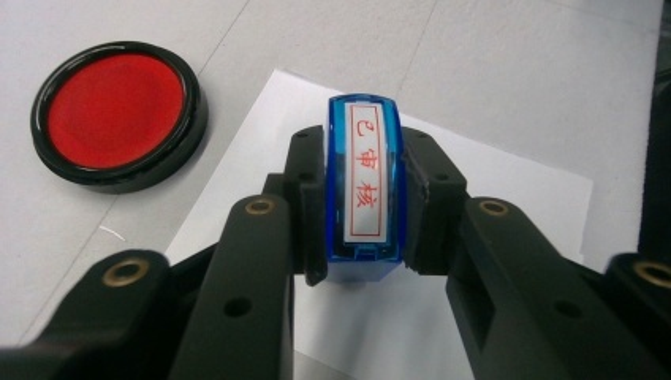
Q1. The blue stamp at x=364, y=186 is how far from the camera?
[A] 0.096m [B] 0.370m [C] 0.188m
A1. A

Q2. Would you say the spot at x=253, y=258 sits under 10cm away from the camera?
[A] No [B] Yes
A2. B

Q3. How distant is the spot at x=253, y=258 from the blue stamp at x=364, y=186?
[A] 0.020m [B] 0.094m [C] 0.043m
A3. C

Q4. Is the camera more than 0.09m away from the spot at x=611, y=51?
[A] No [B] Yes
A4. B

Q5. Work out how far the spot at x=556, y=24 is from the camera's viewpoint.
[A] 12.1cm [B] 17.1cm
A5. B

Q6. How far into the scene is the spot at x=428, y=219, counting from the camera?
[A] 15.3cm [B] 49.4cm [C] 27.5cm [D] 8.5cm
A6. D

